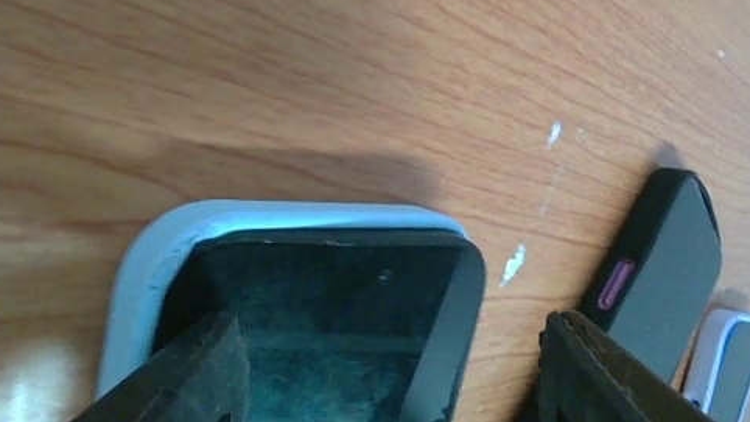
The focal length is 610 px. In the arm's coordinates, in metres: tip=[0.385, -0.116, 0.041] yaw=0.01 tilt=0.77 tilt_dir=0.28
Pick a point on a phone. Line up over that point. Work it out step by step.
Phone: at (733, 338)
Where the gripper would land: (328, 309)
Error right in the picture ≈ 0.239 m
Error up in the picture ≈ -0.114 m
Picture right, in the arm's axes = (cos(yaw), sin(yaw)) = (cos(0.01), sin(0.01)) = (1.000, 0.010)
Picture up, in the arm's axes = (-sin(yaw), cos(yaw)) = (-0.010, 1.000)
Move = error right * picture right + error up * picture up = 0.239 * (1.000, 0.010) + (-0.114) * (-0.010, 1.000) = (0.240, -0.112) m
New position = tip + move = (0.385, -0.116) + (0.240, -0.112) = (0.625, -0.228) m
Length of the move = sqrt(0.240^2 + (-0.112)^2) = 0.265 m
Lined up already (within 0.02 m)? 0.265 >= 0.02, so no
